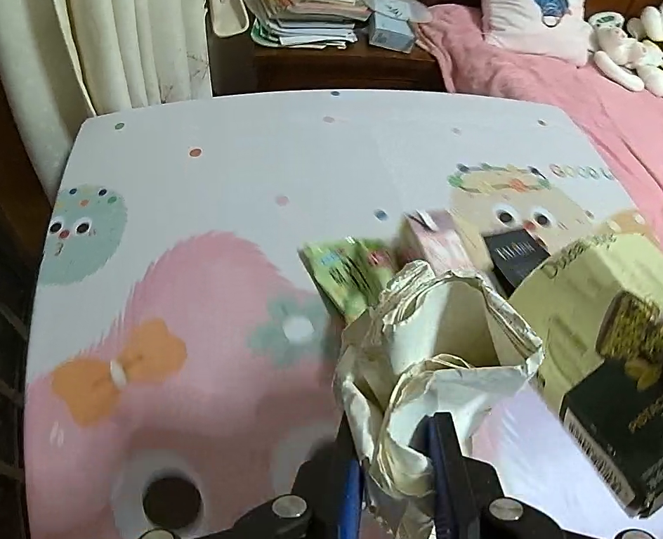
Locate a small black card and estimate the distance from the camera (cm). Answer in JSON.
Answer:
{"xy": [514, 257], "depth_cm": 36.0}

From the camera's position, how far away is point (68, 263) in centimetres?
32.6

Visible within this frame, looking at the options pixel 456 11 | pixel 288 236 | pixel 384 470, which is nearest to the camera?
pixel 384 470

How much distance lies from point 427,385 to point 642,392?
80 millimetres

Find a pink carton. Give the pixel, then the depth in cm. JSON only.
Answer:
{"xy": [440, 243], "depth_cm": 30.4}

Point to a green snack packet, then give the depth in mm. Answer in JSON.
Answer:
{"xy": [349, 271], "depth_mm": 342}

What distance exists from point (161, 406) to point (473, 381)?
23.3 centimetres

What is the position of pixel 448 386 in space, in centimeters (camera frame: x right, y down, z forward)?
(2.9, 3.0, 10.3)

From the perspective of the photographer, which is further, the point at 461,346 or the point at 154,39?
the point at 154,39

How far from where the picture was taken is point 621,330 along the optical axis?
12.6 cm

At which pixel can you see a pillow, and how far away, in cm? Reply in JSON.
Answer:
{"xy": [535, 1], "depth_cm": 90.8}

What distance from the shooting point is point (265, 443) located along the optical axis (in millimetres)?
262

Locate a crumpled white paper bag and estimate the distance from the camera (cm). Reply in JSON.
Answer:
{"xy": [437, 348], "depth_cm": 11.6}

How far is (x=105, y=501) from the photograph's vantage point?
22.6cm

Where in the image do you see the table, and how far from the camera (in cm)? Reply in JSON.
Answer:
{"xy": [222, 180], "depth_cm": 39.3}

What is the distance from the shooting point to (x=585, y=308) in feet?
0.453

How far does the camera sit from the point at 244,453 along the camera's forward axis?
25.7 centimetres

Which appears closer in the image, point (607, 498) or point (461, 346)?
point (461, 346)

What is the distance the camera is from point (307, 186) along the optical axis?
39.7 cm

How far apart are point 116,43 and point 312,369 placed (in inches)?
16.77

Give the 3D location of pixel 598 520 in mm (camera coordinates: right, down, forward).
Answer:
(196, 185, 236)

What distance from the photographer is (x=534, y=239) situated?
379 millimetres

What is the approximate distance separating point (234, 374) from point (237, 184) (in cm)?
18.4
